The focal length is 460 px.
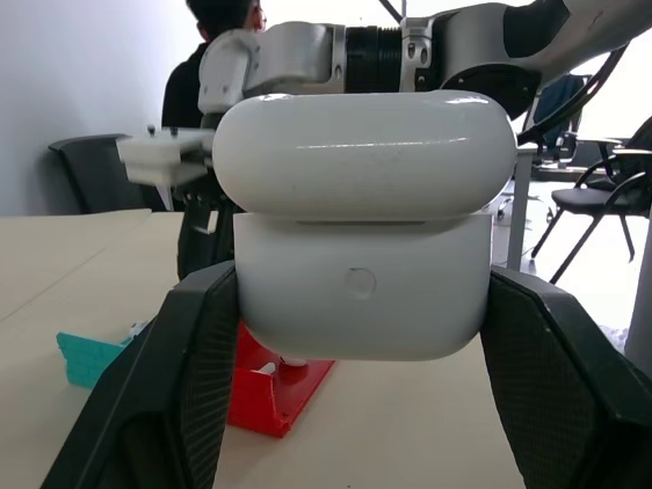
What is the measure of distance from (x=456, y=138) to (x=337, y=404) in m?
0.215

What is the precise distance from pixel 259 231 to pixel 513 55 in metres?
0.256

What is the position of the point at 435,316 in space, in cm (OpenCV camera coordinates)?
(2.0, 1.3, 8.4)

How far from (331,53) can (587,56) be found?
15.9cm

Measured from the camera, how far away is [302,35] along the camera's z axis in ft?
0.910

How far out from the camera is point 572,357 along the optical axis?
63 mm

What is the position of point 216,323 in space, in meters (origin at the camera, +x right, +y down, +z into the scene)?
(-0.019, 0.014, 0.079)

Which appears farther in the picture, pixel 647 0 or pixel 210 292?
pixel 647 0

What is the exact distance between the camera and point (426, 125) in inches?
3.01

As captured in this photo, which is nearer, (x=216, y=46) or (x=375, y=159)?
(x=375, y=159)

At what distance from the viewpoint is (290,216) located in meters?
0.084

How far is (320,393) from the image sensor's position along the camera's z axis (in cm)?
27.1

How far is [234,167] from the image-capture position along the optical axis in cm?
8.1

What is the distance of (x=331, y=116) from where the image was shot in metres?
0.079

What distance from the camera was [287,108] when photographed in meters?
0.082

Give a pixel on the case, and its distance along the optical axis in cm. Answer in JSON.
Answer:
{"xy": [364, 276], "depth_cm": 8.5}

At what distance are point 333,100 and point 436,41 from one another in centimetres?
24.4

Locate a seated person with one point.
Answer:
(224,15)
